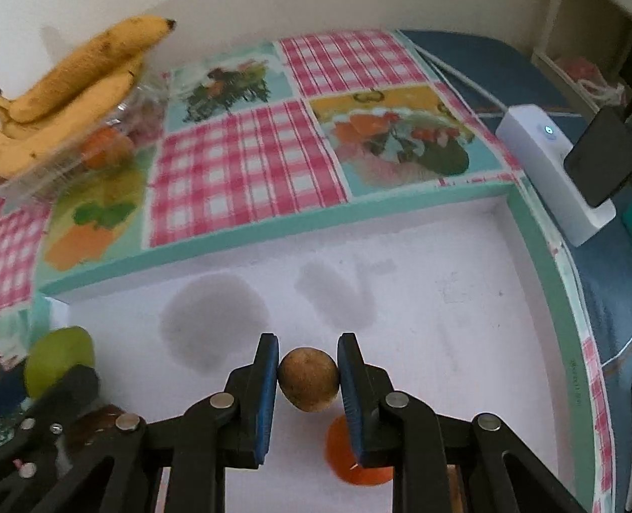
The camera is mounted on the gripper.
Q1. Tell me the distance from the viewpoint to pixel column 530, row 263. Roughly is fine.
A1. 6 in.

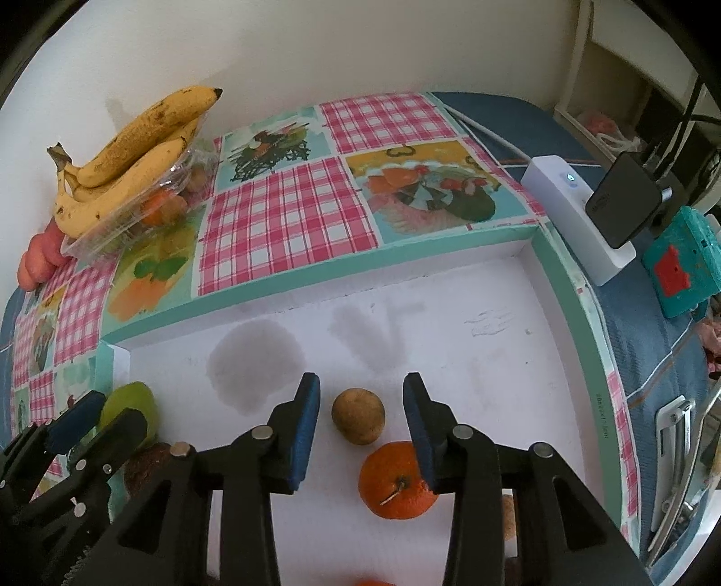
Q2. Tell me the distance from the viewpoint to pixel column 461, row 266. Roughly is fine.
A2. 6 in.

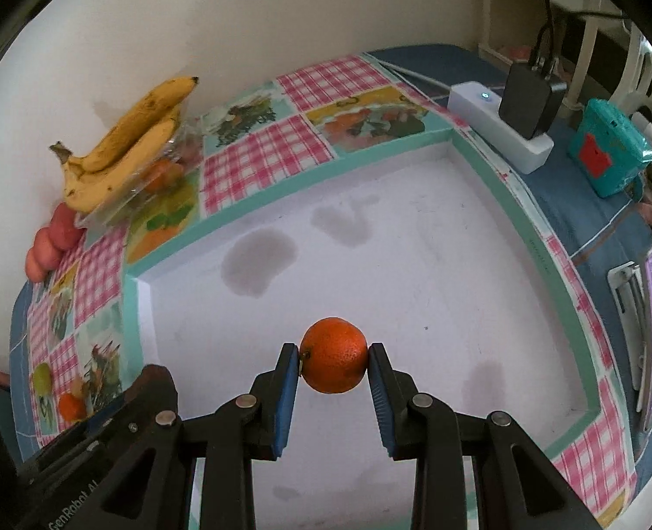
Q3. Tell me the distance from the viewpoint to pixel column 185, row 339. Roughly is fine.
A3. 7 in.

